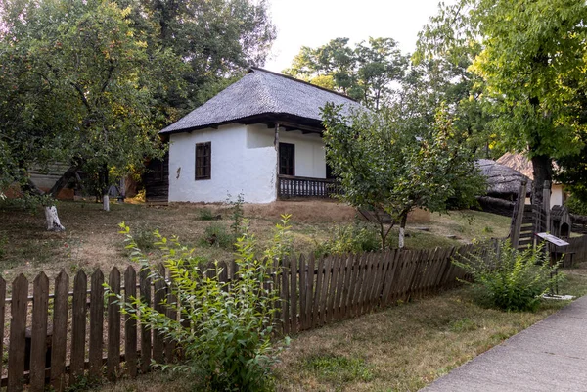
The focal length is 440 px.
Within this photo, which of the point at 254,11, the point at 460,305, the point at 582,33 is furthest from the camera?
the point at 254,11

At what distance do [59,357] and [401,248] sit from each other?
6.61 meters

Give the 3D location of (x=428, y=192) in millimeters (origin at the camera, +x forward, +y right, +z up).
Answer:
(7555, 2304, 58)

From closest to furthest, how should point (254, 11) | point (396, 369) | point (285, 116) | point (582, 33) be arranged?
point (396, 369), point (582, 33), point (285, 116), point (254, 11)

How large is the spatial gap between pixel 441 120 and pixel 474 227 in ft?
37.1

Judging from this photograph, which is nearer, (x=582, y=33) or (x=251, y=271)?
(x=251, y=271)

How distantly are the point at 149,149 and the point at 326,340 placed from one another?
33.3 feet

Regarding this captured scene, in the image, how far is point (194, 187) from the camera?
18.7m

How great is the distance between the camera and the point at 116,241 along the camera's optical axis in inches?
401

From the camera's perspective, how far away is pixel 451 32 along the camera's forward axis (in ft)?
39.5

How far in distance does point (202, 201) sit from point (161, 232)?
6.67 meters

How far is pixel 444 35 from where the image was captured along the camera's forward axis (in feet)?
39.7

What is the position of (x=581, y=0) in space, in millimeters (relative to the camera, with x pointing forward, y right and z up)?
(9086, 5891, 3991)

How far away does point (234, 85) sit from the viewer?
802 inches

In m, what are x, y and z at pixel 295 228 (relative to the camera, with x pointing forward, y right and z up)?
(13.43, 0.07, -0.99)

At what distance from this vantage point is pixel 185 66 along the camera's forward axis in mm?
19141

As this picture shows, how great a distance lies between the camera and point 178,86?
19.9 m

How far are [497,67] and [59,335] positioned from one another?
11517 millimetres

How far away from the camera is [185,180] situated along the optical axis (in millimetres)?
19203

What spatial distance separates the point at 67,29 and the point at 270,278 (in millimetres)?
10530

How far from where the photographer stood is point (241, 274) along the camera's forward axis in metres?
3.86

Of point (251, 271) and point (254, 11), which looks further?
point (254, 11)

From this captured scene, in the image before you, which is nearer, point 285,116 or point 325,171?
point 285,116
